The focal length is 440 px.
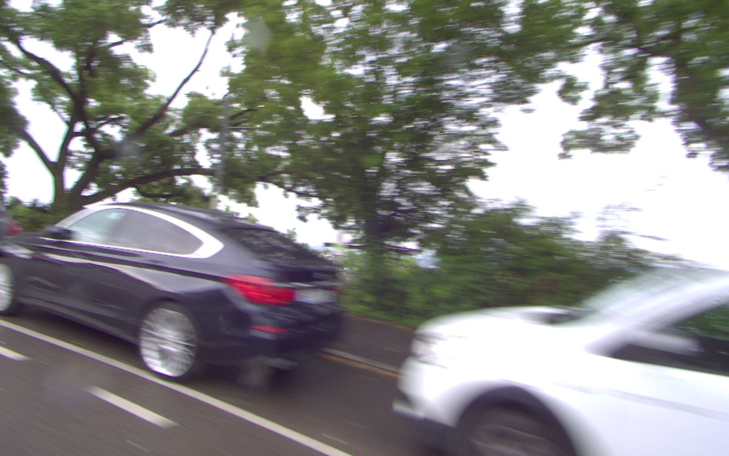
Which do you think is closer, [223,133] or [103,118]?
[223,133]

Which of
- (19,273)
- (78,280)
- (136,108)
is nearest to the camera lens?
(78,280)

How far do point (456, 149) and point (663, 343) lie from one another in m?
8.80

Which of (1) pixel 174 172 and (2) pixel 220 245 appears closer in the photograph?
(2) pixel 220 245

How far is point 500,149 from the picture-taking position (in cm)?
948

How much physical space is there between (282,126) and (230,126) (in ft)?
25.8

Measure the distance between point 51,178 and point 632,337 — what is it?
17.3 meters

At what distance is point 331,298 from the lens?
449cm

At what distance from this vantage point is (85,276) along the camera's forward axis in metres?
4.39

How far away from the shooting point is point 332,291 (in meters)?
4.50

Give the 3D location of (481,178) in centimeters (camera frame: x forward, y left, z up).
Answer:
(960, -250, 101)

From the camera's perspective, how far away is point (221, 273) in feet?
12.6

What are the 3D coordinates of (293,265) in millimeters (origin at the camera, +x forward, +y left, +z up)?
(4105, 671, -344)

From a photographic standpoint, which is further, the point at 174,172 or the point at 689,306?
the point at 174,172

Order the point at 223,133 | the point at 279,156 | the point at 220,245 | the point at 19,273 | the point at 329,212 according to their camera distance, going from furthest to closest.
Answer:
the point at 329,212
the point at 223,133
the point at 279,156
the point at 19,273
the point at 220,245

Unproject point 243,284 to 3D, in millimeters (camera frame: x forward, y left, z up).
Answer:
(3754, 1051, -469)

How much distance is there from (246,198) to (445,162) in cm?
1380

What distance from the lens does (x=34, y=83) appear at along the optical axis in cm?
1438

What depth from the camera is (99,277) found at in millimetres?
4260

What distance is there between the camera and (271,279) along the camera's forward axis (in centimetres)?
375

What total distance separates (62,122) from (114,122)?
166 cm

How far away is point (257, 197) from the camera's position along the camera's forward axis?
2093cm

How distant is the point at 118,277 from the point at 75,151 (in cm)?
1640
